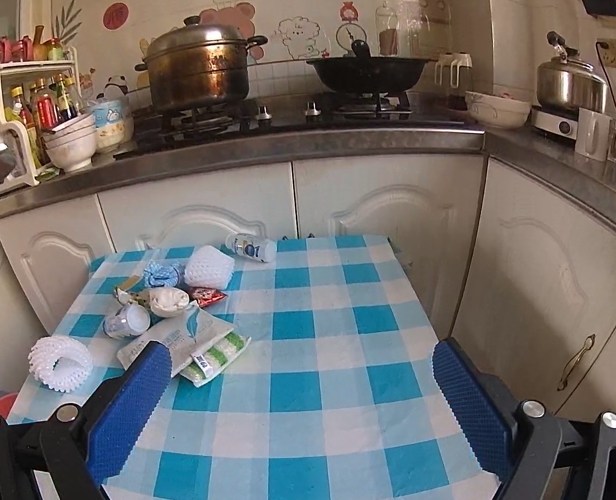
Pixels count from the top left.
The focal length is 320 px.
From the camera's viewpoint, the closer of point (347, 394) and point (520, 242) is point (347, 394).
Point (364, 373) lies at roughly 13.9 inches from the camera.
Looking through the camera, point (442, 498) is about 8.2 inches away.
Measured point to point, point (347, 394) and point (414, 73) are 27.6 inches apart.
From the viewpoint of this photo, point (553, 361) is 16.3 inches away.
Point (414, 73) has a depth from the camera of 25.9 inches.
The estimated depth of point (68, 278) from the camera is 25.3 inches.
